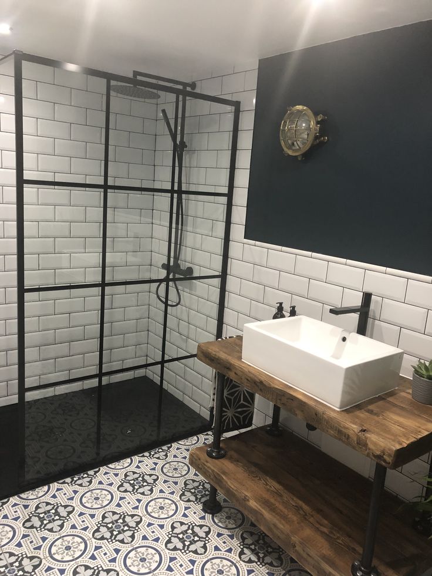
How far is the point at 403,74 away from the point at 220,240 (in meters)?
1.49

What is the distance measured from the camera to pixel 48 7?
2.22 meters

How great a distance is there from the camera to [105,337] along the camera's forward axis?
2.78 meters

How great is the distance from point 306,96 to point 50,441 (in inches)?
97.4

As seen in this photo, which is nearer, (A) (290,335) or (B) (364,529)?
(B) (364,529)

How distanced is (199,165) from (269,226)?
1.95 feet

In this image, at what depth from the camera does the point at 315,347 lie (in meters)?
2.40

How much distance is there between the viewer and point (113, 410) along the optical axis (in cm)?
294

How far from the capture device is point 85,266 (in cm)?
260

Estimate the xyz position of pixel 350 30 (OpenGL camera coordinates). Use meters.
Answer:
(0.64, 1.23, -2.20)

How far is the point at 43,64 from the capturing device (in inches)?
89.0

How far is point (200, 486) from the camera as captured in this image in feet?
9.13

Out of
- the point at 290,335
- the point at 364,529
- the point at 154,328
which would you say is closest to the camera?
the point at 364,529

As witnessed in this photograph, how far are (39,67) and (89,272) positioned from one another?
1069 mm

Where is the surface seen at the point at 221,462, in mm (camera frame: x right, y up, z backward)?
(30, -935, -2461)

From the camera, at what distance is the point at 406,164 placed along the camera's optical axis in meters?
2.13

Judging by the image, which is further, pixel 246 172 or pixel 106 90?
pixel 246 172

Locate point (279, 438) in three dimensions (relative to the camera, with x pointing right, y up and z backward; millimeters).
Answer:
(377, -898, -2752)

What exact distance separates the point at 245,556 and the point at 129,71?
3.15 meters

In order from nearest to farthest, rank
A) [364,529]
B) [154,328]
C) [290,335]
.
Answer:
[364,529] < [290,335] < [154,328]

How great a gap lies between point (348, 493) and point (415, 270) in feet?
3.70

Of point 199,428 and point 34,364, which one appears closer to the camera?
point 34,364

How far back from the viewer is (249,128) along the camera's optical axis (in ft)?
9.64
